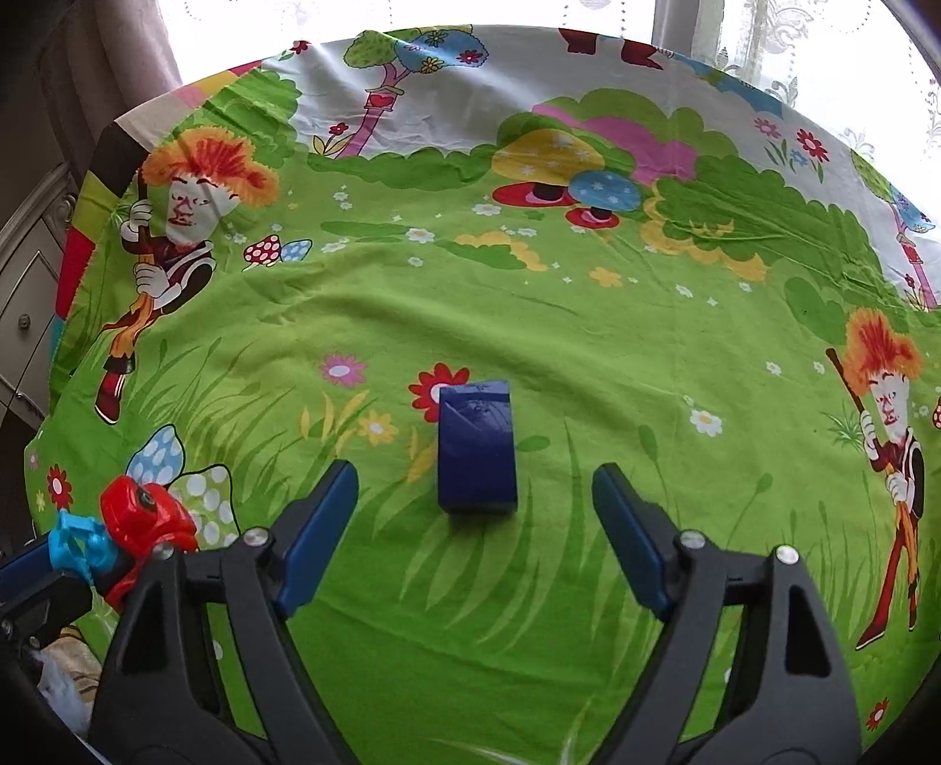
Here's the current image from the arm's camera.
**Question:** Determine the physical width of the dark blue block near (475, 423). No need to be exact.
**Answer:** 3 cm

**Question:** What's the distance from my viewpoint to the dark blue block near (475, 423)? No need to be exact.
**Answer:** 13 cm

